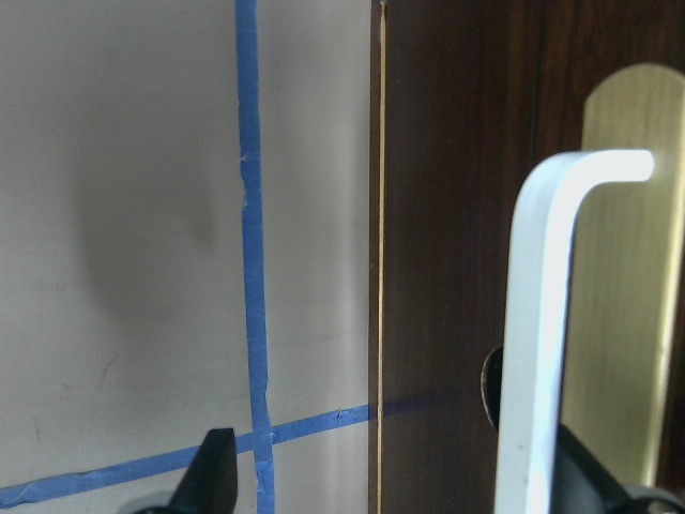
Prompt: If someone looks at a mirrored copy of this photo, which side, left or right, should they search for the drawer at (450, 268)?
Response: Left

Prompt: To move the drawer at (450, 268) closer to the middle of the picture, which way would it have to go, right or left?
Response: Left

